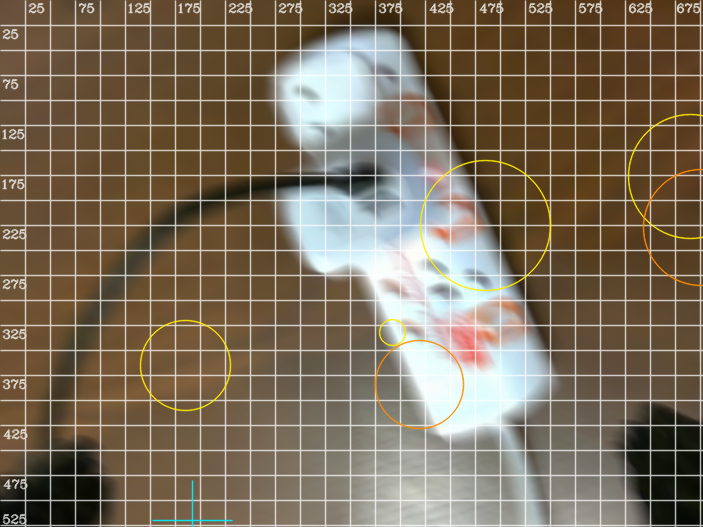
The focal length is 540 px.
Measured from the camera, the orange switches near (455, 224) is 10.3 in away.
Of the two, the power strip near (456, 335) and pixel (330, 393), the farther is pixel (330, 393).
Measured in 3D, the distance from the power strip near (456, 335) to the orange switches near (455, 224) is 2.1 in.
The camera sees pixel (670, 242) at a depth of 10.2 in.
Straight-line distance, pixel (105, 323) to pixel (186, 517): 5.5 in.
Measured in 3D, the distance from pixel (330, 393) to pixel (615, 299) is 6.4 in.
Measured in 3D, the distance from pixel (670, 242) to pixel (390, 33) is 6.7 in.
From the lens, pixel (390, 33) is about 10.4 in away.
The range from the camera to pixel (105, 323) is 13.8 in.
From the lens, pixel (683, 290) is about 10.3 in away.
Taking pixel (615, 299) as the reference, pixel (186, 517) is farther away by 3.2 in.
